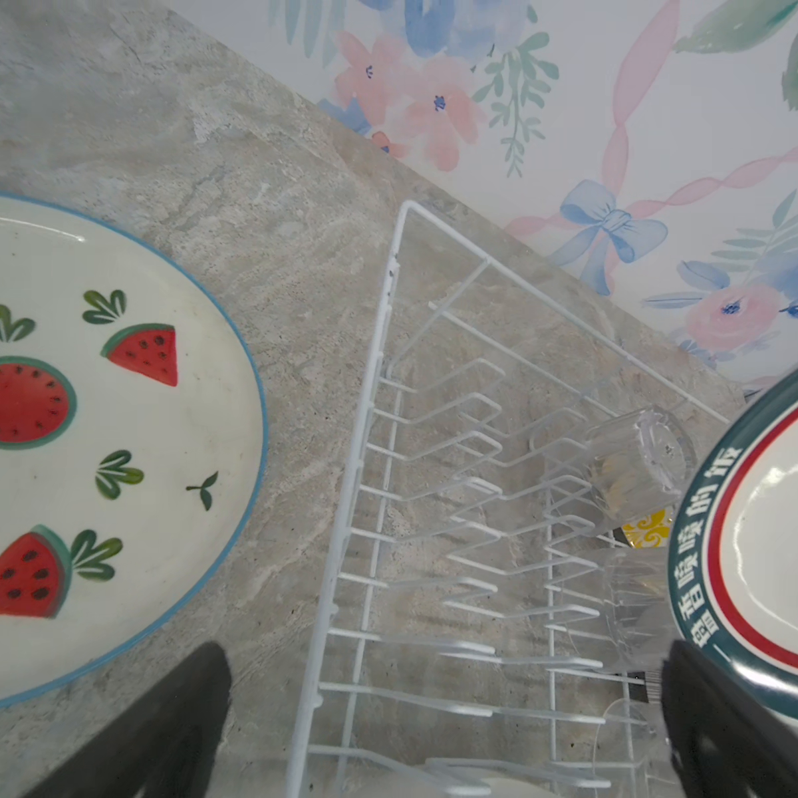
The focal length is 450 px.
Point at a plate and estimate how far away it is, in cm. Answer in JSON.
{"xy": [42, 411], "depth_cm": 20.1}
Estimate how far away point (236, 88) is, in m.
0.359
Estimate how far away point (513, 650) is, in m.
0.327
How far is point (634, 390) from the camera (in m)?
0.567
